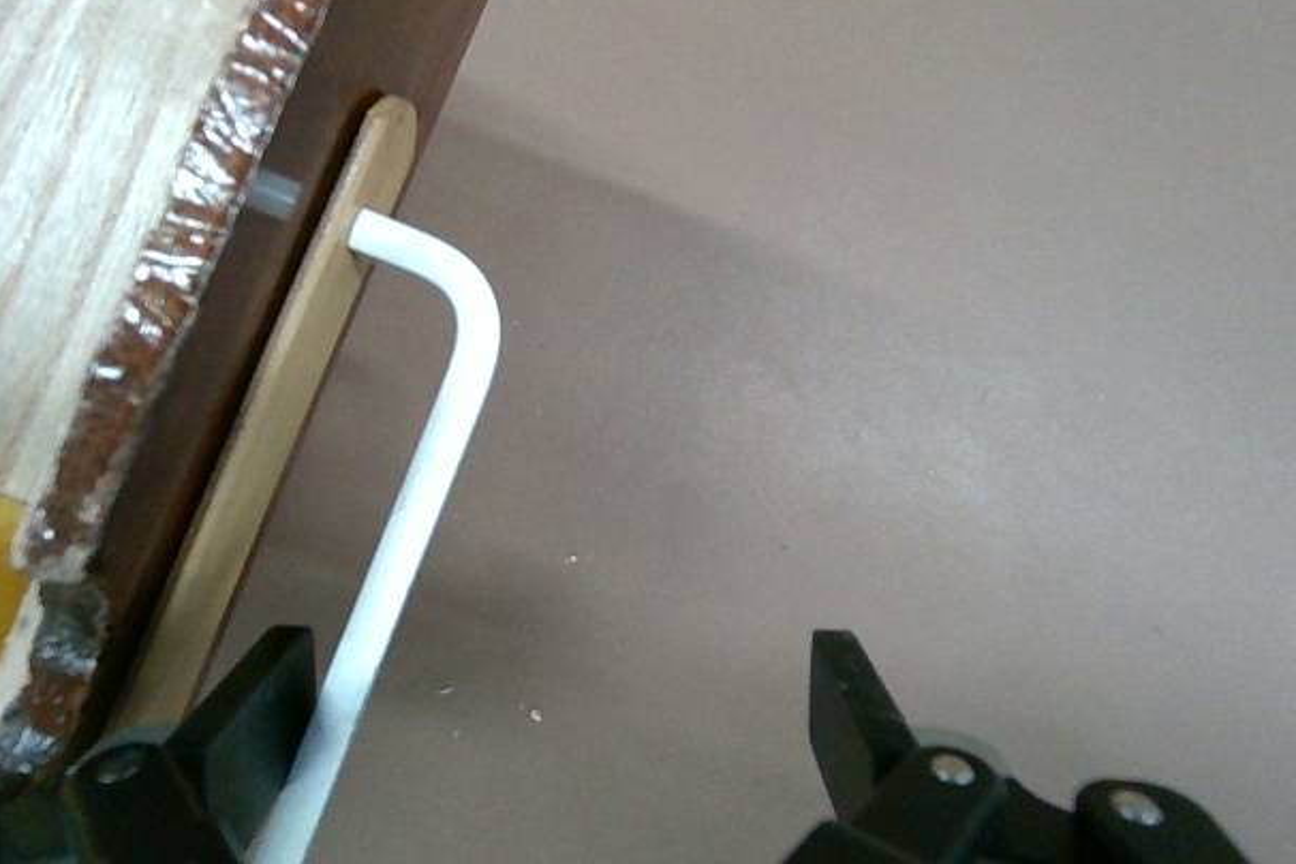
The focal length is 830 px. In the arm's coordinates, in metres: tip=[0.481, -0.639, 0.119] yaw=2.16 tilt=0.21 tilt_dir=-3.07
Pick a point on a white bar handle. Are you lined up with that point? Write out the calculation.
White bar handle: pixel (381, 238)
Spot straight below the gripper: (552, 572)
Gap right in the picture ≈ -0.031 m
Gap up in the picture ≈ 0.081 m
Picture right, in the arm's axes = (cos(yaw), sin(yaw)) = (cos(2.16), sin(2.16)) = (-0.556, 0.831)
Picture up, in the arm's axes = (-sin(yaw), cos(yaw)) = (-0.831, -0.556)
Move = gap right · picture right + gap up · picture up = -0.031 · (-0.556, 0.831) + 0.081 · (-0.831, -0.556) = (-0.050, -0.071) m
New position = tip + move = (0.481, -0.639) + (-0.050, -0.071) = (0.431, -0.710) m
Distance to move = √((-0.050)² + (-0.071)²) = 0.087 m
Lined up (within 0.02 m)? 0.087 ≥ 0.02, so no
